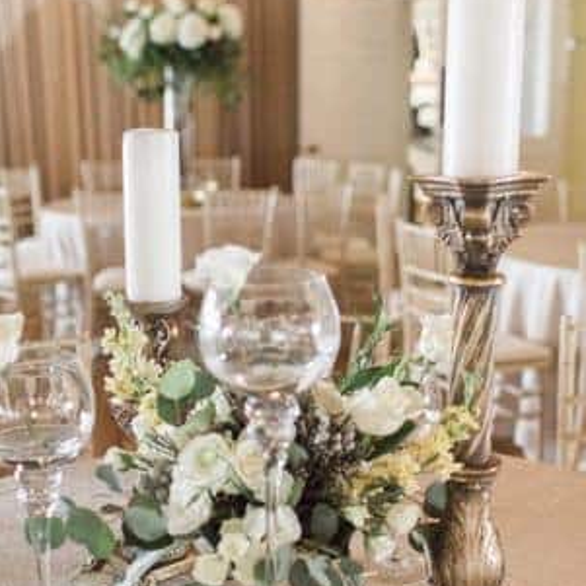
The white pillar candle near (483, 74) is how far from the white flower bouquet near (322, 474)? 0.40 m.
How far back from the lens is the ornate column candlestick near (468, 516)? 1.71 m.
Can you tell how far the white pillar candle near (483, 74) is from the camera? 1.65 m.
